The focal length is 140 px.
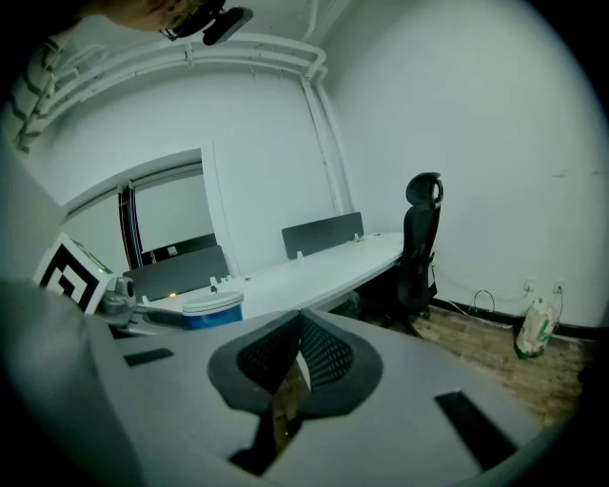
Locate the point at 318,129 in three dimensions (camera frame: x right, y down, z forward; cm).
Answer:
(16.5, -114.3, 126.6)

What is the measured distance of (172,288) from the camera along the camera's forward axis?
0.741 metres

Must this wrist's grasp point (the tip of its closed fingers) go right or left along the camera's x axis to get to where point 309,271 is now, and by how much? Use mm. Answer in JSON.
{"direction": "right", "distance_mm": 48}

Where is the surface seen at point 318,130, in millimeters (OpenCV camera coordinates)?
(165, -1132, 1269)

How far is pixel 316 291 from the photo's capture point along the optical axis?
1.779 ft

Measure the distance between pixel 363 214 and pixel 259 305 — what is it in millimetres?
1326

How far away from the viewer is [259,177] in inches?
42.19

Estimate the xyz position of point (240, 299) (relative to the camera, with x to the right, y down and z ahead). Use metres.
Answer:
(-0.071, 0.068, 0.151)

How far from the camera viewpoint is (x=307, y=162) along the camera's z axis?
4.104 ft

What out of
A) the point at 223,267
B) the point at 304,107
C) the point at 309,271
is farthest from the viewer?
the point at 304,107

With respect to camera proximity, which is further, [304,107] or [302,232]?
[304,107]

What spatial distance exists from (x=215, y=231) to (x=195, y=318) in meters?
0.990

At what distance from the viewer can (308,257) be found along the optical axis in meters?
1.089

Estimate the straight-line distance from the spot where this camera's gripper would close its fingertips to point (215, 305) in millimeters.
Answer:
80

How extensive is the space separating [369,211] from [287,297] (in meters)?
1.218

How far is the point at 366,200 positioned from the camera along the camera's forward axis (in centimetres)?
135.2

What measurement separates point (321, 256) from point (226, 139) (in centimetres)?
120.2

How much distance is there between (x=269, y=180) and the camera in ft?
3.633

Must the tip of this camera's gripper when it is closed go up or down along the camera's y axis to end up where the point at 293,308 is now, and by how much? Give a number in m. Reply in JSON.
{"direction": "down", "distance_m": 0.181}

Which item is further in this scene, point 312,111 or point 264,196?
point 312,111

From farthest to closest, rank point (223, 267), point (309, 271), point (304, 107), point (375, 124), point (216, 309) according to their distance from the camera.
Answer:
point (304, 107)
point (375, 124)
point (223, 267)
point (309, 271)
point (216, 309)

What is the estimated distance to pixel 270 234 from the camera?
1.119 meters

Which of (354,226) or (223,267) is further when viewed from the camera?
(354,226)

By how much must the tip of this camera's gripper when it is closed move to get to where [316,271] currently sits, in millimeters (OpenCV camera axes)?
(83, 115, 654)

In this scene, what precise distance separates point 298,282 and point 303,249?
1.487 feet

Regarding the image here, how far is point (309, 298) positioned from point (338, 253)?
573 millimetres

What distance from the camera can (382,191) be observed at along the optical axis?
120.3 centimetres
